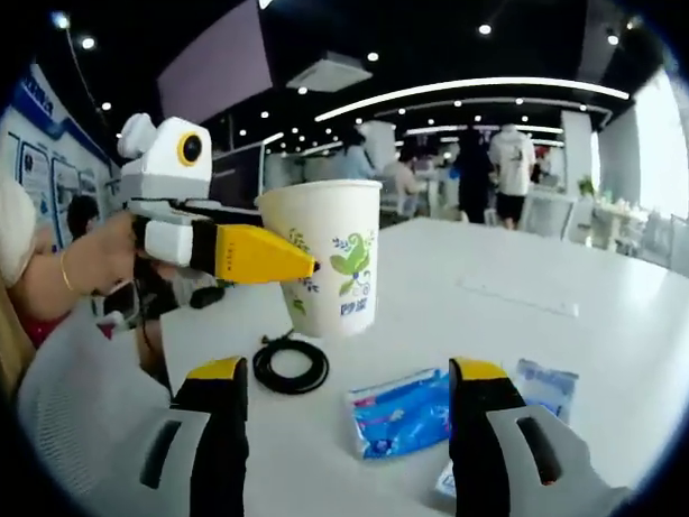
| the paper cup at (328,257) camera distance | 4.5 inches. |
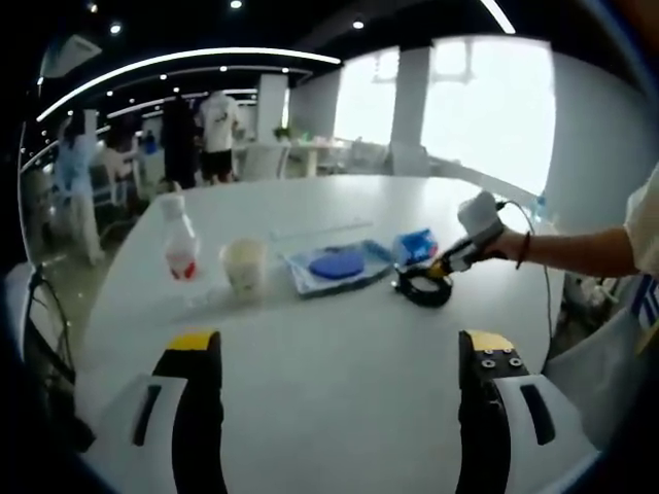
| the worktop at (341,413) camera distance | 7.0 inches. |
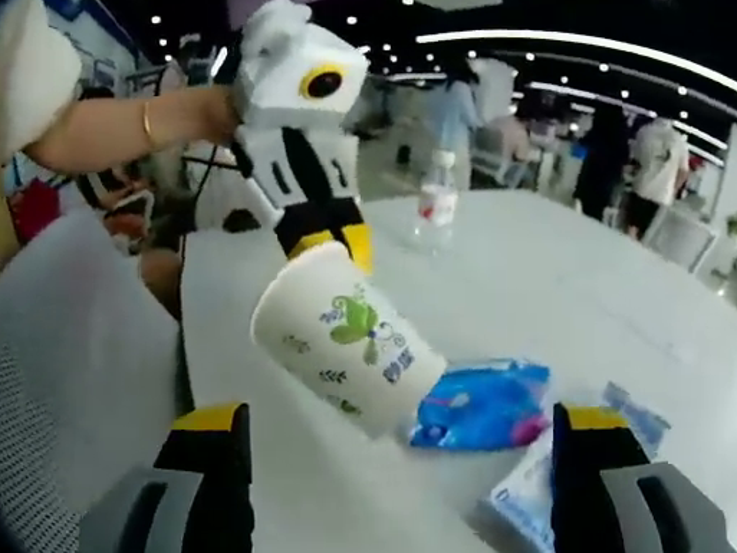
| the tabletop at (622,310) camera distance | 15.2 inches. |
